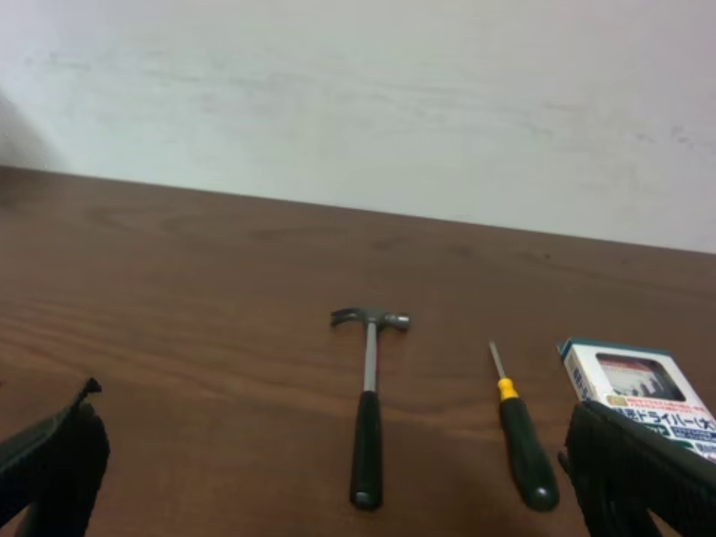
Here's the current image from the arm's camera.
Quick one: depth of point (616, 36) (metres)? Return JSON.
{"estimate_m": 0.50}
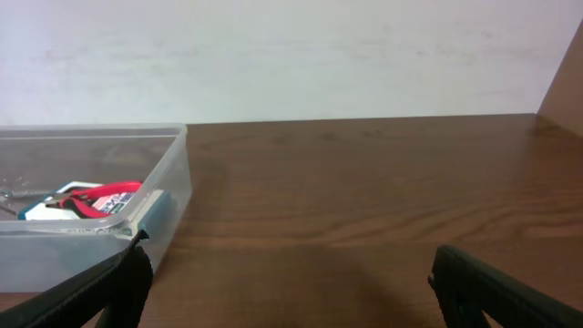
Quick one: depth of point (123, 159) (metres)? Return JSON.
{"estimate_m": 0.41}
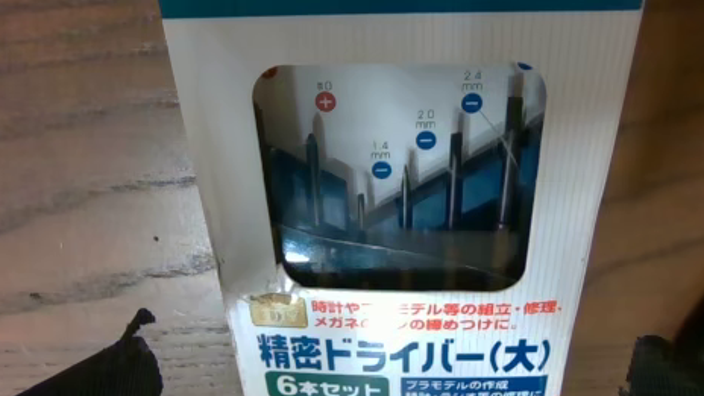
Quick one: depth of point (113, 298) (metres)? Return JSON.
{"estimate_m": 0.14}
